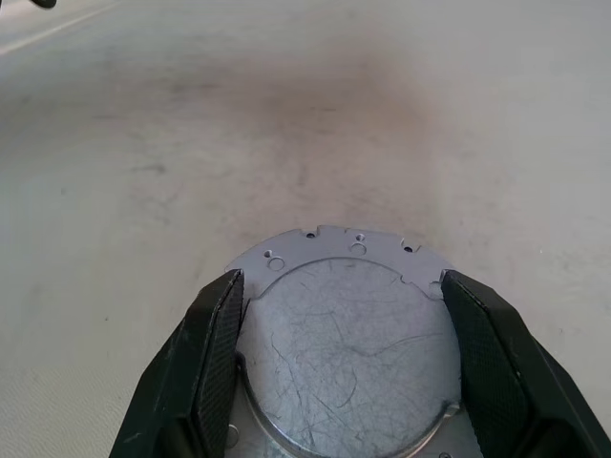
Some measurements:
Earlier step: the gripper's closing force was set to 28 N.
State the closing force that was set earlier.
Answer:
28 N
How long would a straight line from the point at <357, 247> to the lid at <344, 354> be? Use cm. A rough figure will do. Answer in JSON.
Answer:
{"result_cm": 4}
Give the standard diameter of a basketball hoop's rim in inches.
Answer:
18 inches
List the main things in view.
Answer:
Two black gripper fingers, a scratched silver-grey round part and a pale, stained surface.
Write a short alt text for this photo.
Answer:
A scratched, round metallic part sits between two black gripper fingers above a pale, smudged surface.
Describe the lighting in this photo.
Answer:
Soft and fairly even
